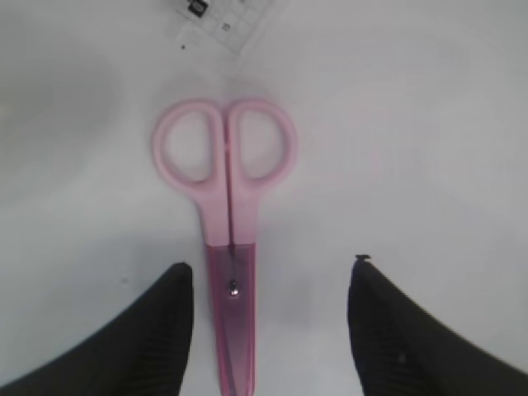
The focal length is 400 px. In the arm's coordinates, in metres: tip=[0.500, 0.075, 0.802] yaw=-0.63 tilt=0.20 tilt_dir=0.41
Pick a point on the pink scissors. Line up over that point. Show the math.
Pink scissors: pixel (228, 195)
Spot straight below the gripper: (260, 247)
Offset right in the picture ≈ -0.013 m
Offset up in the picture ≈ 0.021 m
Picture right, in the arm's axes = (cos(yaw), sin(yaw)) = (cos(-0.63), sin(-0.63)) = (0.808, -0.589)
Picture up, in the arm's axes = (-sin(yaw), cos(yaw)) = (0.589, 0.808)
Move = offset right × picture right + offset up × picture up = -0.013 × (0.808, -0.589) + 0.021 × (0.589, 0.808) = (0.002, 0.025) m
New position = tip + move = (0.500, 0.075) + (0.002, 0.025) = (0.502, 0.100) m
Length of the move = √(0.002² + 0.025²) = 0.025 m
Already lined up (within 0.02 m)? 0.025 ≥ 0.02, so no
